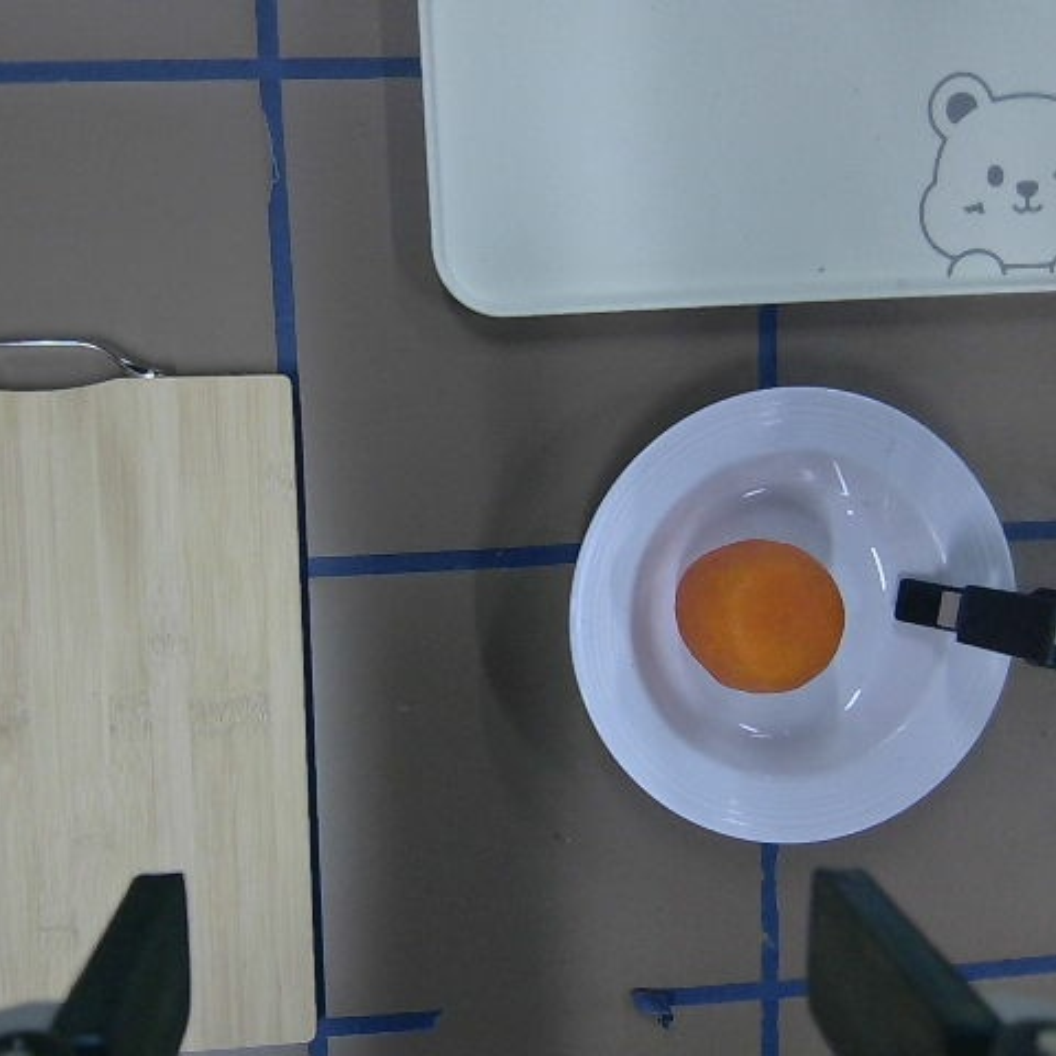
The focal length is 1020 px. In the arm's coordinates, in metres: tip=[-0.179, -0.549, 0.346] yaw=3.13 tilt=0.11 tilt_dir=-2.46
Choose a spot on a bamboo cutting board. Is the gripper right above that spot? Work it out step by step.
Bamboo cutting board: at (40, 588)
Going straight down, the gripper lands at: (379, 618)
Offset right in the picture ≈ -0.163 m
Offset up in the picture ≈ 0.021 m
Picture right, in the arm's axes = (cos(yaw), sin(yaw)) = (cos(3.13), sin(3.13)) = (-1.000, 0.012)
Picture up, in the arm's axes = (-sin(yaw), cos(yaw)) = (-0.012, -1.000)
Move = offset right × picture right + offset up × picture up = -0.163 × (-1.000, 0.012) + 0.021 × (-0.012, -1.000) = (0.163, -0.023) m
Target = tip + move = (-0.179, -0.549) + (0.163, -0.023) = (-0.016, -0.572) m
Distance to move = √(0.163² + (-0.023)²) = 0.165 m
Lined up (within 0.02 m)? 0.165 ≥ 0.02, so no
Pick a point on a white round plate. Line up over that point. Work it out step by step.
White round plate: at (828, 471)
Going straight down, the gripper lands at: (379, 618)
Offset right in the picture ≈ 0.221 m
Offset up in the picture ≈ 0.070 m
Picture right, in the arm's axes = (cos(yaw), sin(yaw)) = (cos(3.13), sin(3.13)) = (-1.000, 0.012)
Picture up, in the arm's axes = (-sin(yaw), cos(yaw)) = (-0.012, -1.000)
Move = offset right × picture right + offset up × picture up = 0.221 × (-1.000, 0.012) + 0.070 × (-0.012, -1.000) = (-0.222, -0.067) m
Target = tip + move = (-0.179, -0.549) + (-0.222, -0.067) = (-0.401, -0.616) m
Distance to move = √((-0.222)² + (-0.067)²) = 0.232 m
Lined up before moving (within 0.02 m)? 0.232 ≥ 0.02, so no
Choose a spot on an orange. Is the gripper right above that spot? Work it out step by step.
Orange: at (760, 606)
Going straight down, the gripper lands at: (379, 618)
Offset right in the picture ≈ 0.174 m
Offset up in the picture ≈ 0.008 m
Picture right, in the arm's axes = (cos(yaw), sin(yaw)) = (cos(3.13), sin(3.13)) = (-1.000, 0.012)
Picture up, in the arm's axes = (-sin(yaw), cos(yaw)) = (-0.012, -1.000)
Move = offset right × picture right + offset up × picture up = 0.174 × (-1.000, 0.012) + 0.008 × (-0.012, -1.000) = (-0.174, -0.006) m
Target = tip + move = (-0.179, -0.549) + (-0.174, -0.006) = (-0.353, -0.555) m
Distance to move = √((-0.174)² + (-0.006)²) = 0.174 m
Lined up (within 0.02 m)? 0.174 ≥ 0.02, so no
